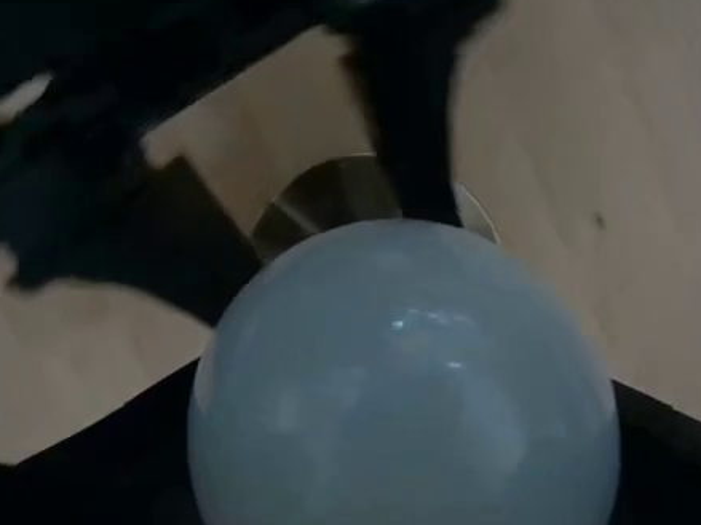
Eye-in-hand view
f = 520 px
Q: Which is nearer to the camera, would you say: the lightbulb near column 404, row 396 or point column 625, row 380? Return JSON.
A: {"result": "lightbulb near column 404, row 396"}
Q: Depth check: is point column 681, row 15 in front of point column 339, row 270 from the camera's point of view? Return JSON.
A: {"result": false}
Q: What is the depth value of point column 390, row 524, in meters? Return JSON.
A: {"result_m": 0.062}
